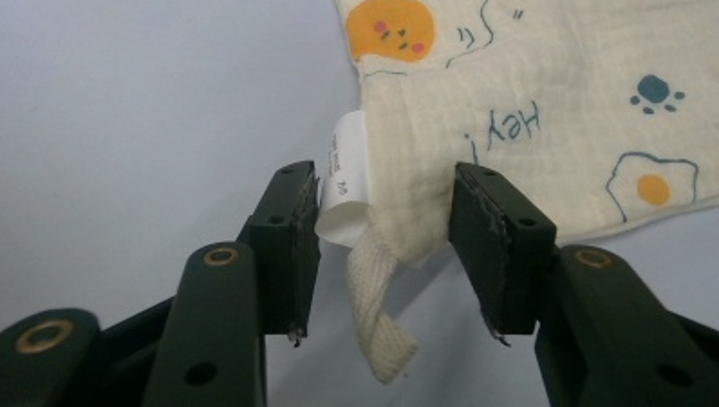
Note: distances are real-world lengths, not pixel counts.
distance from point (112,140) to point (6,163) is roughly 4.1 cm
The scene depth at point (17,216) is 14.0 cm.
The estimated depth of point (112,140) from the camera is 14.7 cm.
In this image, the depth of point (466,326) is roughly 12.1 cm.
Of point (248,288) and point (6,163), the one farther from the camera is point (6,163).
